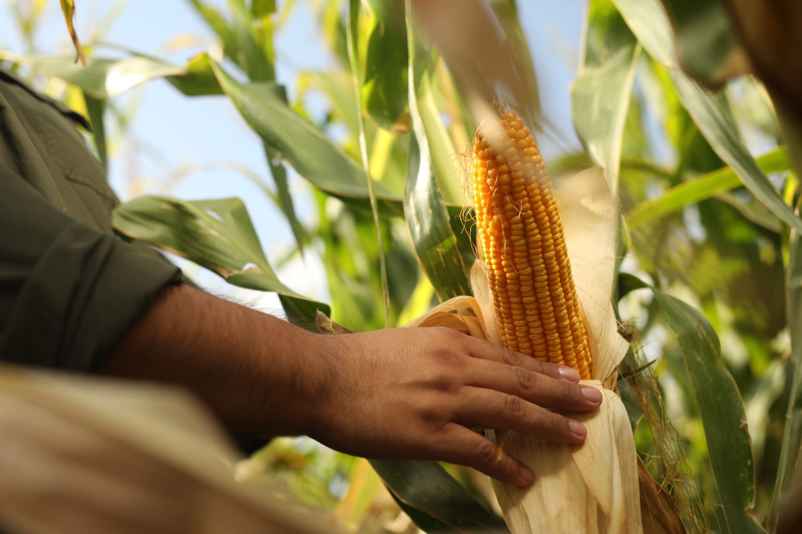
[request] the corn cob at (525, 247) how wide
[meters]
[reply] I'd say 0.053 m.
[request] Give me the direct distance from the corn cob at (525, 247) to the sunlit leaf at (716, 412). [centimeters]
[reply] Roughly 22.5 cm.
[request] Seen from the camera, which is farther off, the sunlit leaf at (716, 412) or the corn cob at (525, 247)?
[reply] That would be the sunlit leaf.
